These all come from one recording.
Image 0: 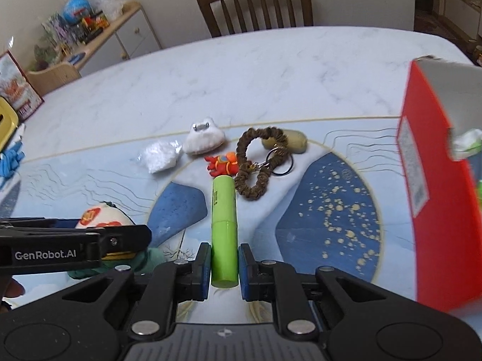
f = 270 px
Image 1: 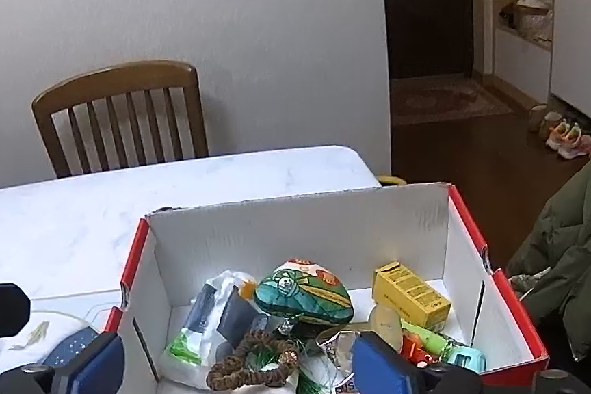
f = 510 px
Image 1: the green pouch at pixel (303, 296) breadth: 4.8 cm.
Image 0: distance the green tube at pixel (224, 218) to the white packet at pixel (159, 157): 18.9 cm.
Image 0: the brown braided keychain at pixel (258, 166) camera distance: 29.2 cm.
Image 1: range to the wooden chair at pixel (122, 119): 137.9 cm.
